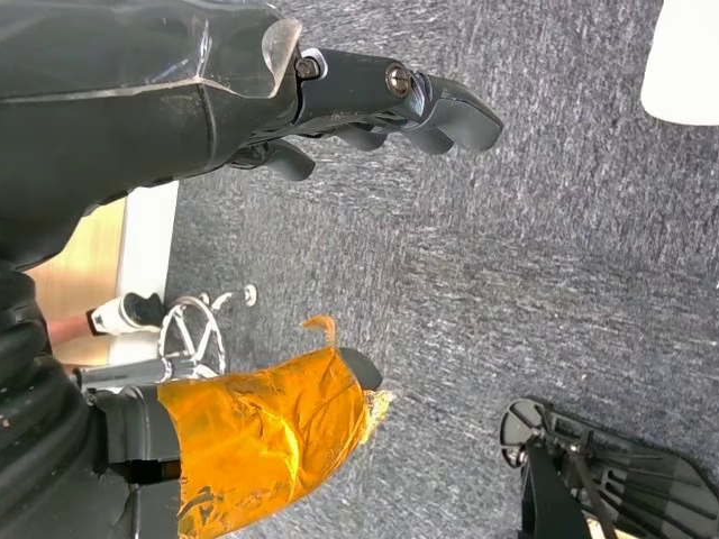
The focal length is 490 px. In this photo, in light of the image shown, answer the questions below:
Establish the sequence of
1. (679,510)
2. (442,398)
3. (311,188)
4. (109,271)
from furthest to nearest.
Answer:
(109,271) > (311,188) > (442,398) > (679,510)

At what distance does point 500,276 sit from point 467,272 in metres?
0.052

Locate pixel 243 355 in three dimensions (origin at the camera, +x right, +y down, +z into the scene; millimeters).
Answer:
(-265, 196, 1108)

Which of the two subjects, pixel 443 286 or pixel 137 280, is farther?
pixel 137 280

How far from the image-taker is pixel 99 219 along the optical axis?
1.238m

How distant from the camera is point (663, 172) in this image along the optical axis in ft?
1.709

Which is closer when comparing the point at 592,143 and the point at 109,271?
the point at 592,143

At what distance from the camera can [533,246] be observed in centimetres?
62.5

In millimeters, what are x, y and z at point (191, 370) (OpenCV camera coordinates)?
(-397, 238, 1150)

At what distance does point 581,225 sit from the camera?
0.581 metres

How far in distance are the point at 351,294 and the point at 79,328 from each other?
0.797m

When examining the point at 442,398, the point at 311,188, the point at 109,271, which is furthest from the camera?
the point at 109,271

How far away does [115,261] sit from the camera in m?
1.292

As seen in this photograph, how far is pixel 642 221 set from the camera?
0.535 meters

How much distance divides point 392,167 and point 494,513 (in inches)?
21.20

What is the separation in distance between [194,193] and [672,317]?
43.88 inches

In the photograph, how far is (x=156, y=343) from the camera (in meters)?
1.332

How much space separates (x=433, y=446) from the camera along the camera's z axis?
0.733 metres

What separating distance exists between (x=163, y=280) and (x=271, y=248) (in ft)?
1.719

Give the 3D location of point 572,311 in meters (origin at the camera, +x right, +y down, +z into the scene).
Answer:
(0.261, 0.052, 0.587)

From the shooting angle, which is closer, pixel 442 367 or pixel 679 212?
pixel 679 212

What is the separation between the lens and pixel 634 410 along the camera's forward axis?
1.751 feet

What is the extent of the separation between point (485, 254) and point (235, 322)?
66.7cm
